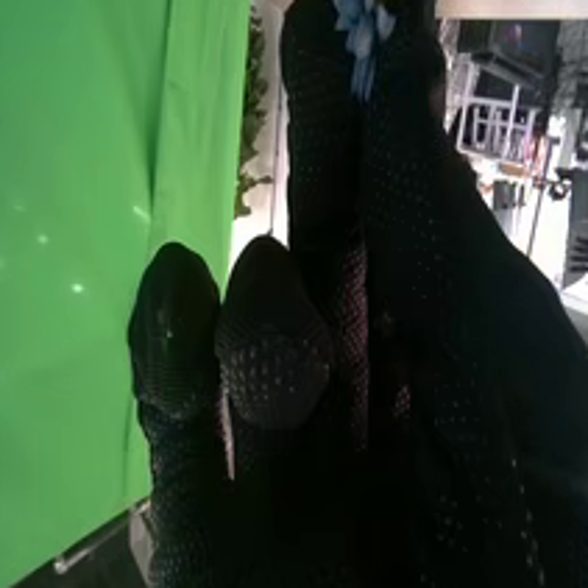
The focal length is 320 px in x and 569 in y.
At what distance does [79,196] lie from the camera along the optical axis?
92.4 cm

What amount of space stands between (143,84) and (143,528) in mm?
2114

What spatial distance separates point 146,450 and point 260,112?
205.1cm

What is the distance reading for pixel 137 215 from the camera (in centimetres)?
106.0

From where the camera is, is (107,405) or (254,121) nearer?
(107,405)

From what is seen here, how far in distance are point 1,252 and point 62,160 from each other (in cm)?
19.4

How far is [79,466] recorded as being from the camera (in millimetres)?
1052

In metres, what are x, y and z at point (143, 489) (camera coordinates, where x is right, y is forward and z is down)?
(-0.590, 1.250, 0.431)

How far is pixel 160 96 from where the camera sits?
105.0 centimetres

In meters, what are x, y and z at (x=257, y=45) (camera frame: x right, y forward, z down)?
(-0.309, 2.710, -1.200)

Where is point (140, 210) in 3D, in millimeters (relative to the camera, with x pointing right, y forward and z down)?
(-510, 1063, -157)

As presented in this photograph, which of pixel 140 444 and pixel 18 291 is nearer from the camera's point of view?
pixel 18 291

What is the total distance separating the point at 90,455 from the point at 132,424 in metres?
0.137

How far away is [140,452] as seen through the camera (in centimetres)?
121.4

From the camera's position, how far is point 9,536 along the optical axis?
95.3 cm

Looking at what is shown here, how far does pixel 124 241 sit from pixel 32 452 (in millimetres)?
435

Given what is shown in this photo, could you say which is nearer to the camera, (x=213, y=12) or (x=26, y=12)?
(x=26, y=12)

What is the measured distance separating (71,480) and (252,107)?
2199 mm

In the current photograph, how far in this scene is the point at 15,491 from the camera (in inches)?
37.14

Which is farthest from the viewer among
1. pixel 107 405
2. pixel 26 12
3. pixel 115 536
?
pixel 115 536

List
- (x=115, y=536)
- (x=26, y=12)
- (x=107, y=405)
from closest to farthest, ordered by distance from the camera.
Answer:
1. (x=26, y=12)
2. (x=107, y=405)
3. (x=115, y=536)

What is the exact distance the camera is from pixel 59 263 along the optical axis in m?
0.917

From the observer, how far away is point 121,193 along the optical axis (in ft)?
3.307
